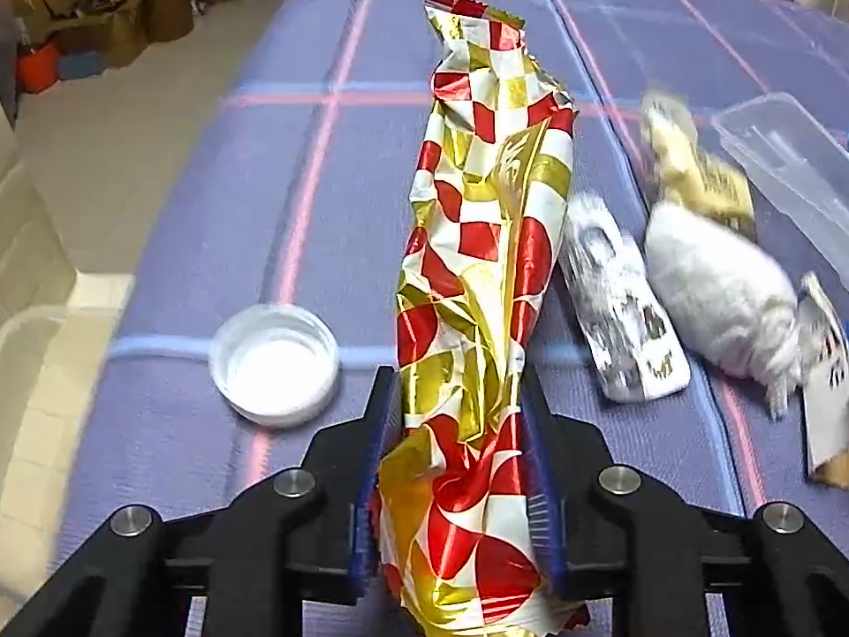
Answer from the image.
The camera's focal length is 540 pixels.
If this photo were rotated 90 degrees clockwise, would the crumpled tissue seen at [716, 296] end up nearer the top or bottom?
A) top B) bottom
B
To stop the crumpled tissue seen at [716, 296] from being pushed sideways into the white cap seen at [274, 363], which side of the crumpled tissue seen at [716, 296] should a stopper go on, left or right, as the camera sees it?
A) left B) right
A
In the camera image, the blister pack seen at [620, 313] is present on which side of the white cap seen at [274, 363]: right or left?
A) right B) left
A
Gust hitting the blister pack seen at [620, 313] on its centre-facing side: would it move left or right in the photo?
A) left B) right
B
